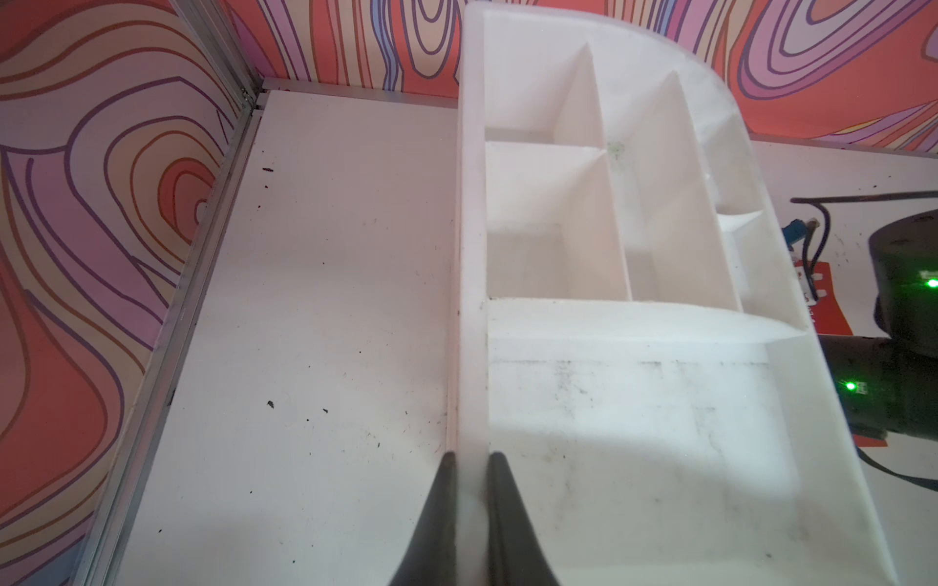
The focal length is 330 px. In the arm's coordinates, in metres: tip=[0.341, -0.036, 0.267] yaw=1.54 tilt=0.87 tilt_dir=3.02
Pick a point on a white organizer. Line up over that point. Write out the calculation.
White organizer: at (634, 406)
Spot straight below the gripper: (471, 473)
Gap right in the picture ≈ 0.082 m
Gap up in the picture ≈ 0.022 m
Picture right, in the arm's axes = (cos(yaw), sin(yaw)) = (cos(1.54), sin(1.54)) = (0.031, 1.000)
Picture up, in the arm's axes = (-sin(yaw), cos(yaw)) = (-1.000, 0.031)
Move = gap right * picture right + gap up * picture up = 0.082 * (0.031, 1.000) + 0.022 * (-1.000, 0.031) = (-0.019, 0.083) m
Goal = tip + move = (0.341, -0.036) + (-0.019, 0.083) = (0.322, 0.047) m
Length of the move = sqrt((-0.019)^2 + 0.083^2) = 0.085 m
Lined up before the move (within 0.02 m)? 0.085 >= 0.02, so no
